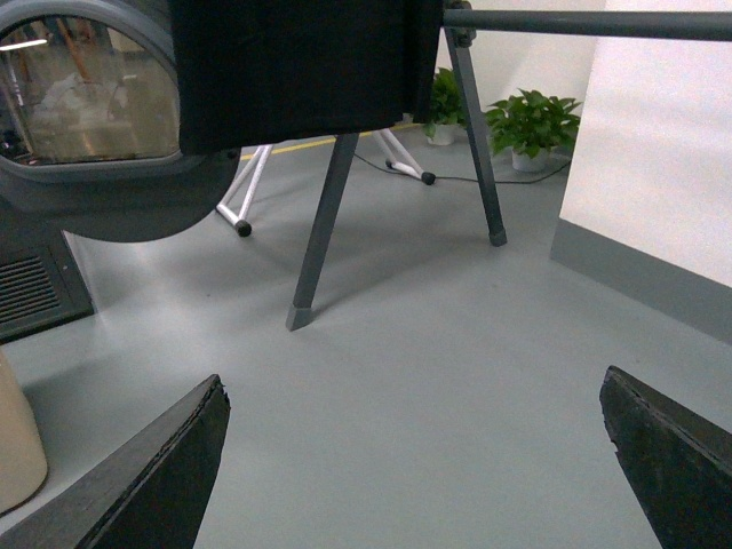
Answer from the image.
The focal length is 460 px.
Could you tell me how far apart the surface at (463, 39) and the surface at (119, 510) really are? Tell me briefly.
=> Looks like 1.095 meters.
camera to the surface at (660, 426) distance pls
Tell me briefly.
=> 0.081 meters.
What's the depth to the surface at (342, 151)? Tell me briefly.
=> Maybe 0.857 meters.
